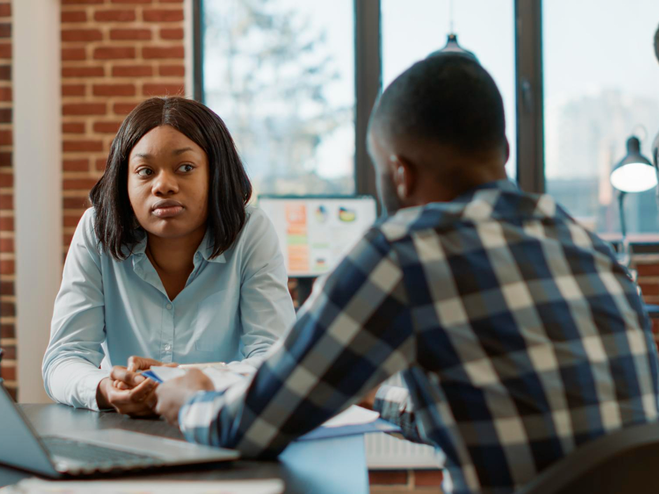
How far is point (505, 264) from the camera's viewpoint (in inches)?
33.8

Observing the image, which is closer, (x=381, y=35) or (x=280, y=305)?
(x=280, y=305)

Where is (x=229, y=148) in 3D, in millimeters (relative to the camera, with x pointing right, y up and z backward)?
(-222, 218, -1725)

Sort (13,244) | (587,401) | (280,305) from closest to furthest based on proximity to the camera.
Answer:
(587,401)
(280,305)
(13,244)

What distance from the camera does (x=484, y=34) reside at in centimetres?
341

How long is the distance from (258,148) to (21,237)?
1.07m

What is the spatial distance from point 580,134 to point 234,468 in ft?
9.38

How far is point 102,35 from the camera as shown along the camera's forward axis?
326 cm

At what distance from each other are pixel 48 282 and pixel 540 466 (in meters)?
2.72

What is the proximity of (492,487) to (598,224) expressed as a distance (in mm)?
2760

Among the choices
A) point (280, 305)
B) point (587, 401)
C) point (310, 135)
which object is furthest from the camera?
point (310, 135)

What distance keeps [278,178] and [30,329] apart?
121 centimetres

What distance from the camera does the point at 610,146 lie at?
134 inches

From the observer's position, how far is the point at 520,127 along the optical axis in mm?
3421

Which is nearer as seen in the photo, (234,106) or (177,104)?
(177,104)

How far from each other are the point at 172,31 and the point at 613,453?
2.95 metres

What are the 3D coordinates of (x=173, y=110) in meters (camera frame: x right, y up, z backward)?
(-0.33, 0.29, -1.66)

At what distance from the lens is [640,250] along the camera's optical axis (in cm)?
332

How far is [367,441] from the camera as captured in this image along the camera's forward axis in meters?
3.20

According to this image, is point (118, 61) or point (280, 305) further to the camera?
point (118, 61)

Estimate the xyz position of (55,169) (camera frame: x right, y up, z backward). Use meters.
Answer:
(-1.14, 0.32, -3.21)

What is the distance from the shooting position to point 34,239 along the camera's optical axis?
3021 mm

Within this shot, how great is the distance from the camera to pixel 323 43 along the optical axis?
3430 millimetres
